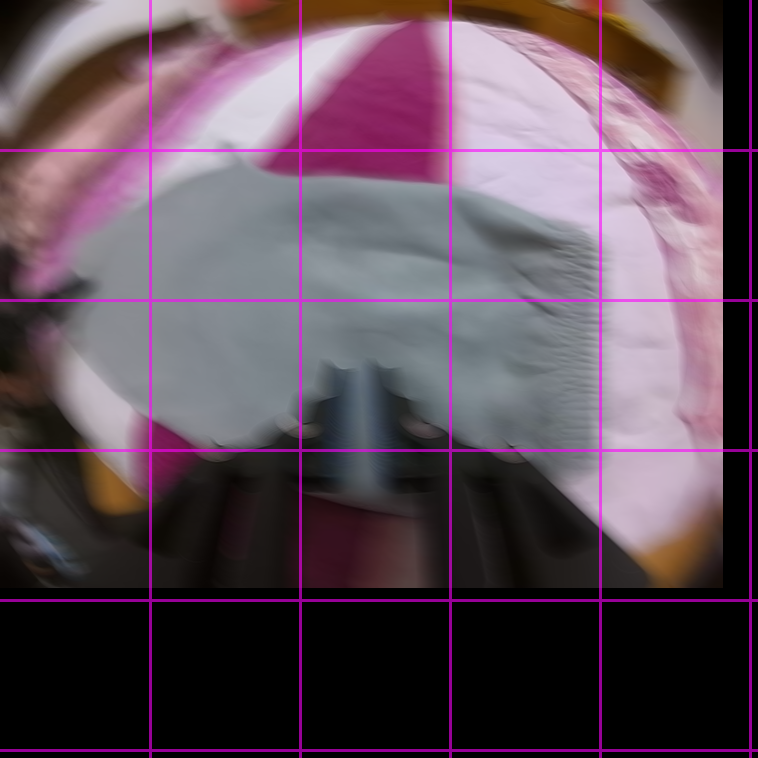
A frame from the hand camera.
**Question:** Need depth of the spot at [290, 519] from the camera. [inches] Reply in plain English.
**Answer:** Roughly 1.8 inches from the viewpoint.

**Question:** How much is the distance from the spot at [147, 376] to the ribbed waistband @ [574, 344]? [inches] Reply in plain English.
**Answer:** Around 10.4 inches.

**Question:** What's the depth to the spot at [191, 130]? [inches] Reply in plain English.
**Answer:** It's about 14.8 inches away.

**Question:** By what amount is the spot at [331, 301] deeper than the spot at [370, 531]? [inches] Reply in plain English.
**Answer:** It's 2.0 inches farther away.

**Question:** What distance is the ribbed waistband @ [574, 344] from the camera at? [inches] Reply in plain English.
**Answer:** The ribbed waistband @ [574, 344] sits about 4.4 inches away.

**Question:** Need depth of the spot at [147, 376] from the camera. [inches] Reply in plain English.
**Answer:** Maybe 5.9 inches.

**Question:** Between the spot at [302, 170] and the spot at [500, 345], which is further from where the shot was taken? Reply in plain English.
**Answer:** The spot at [302, 170], I'd say.

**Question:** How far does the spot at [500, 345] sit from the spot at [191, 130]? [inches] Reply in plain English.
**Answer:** I'd say 22.8 inches.

